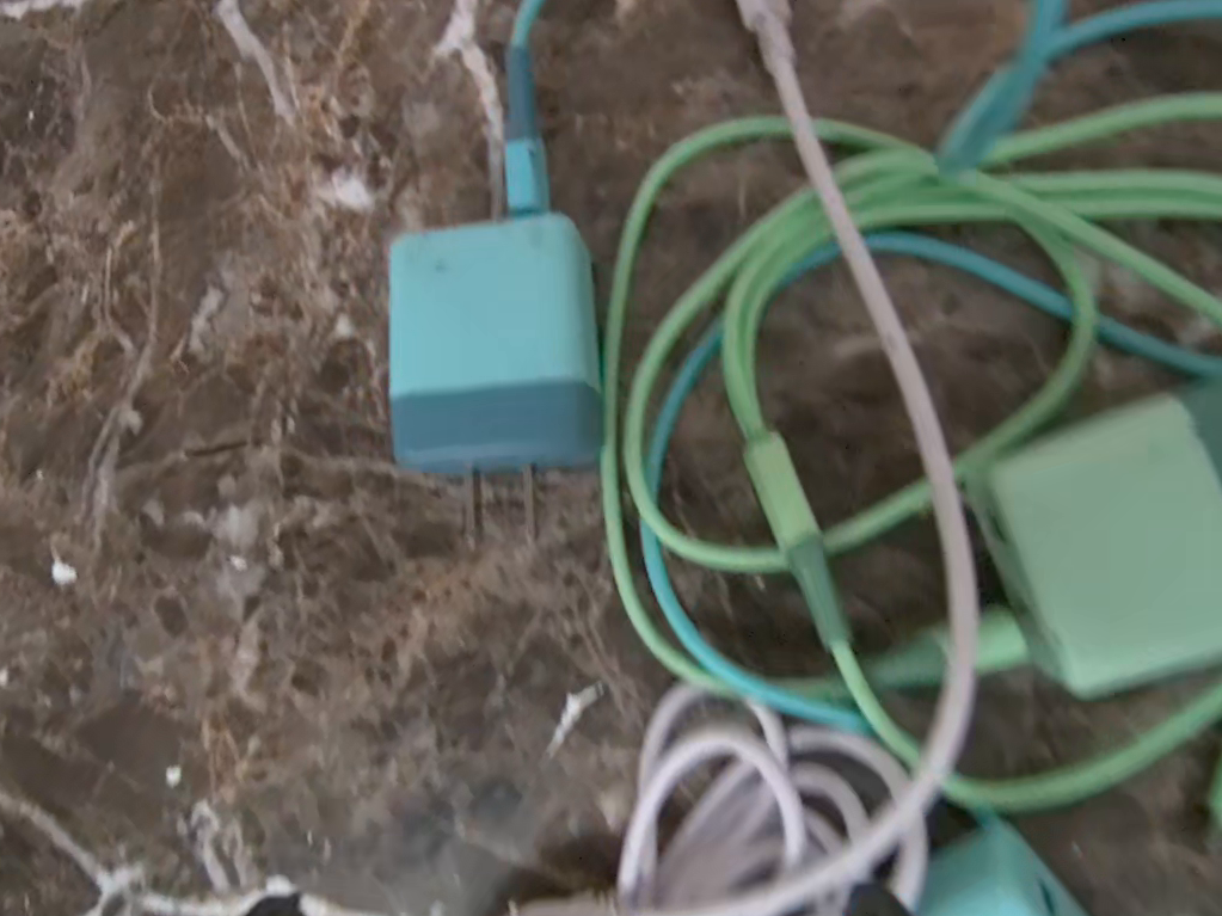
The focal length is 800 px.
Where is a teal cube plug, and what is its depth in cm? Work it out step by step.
Position in the image: (491, 286)
Edge pixels: (488, 222), (498, 470)
Size in the image = √((498 - 488)² + (470 - 222)²) = 248 px
True size ≈ 4.7 cm
Distance from the camera = focal length · true size / size in the image = 800 · 4.7 / 248 = 15.2 cm
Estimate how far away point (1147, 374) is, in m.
0.16
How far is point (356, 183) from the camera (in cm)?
19.5
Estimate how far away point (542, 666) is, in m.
0.18
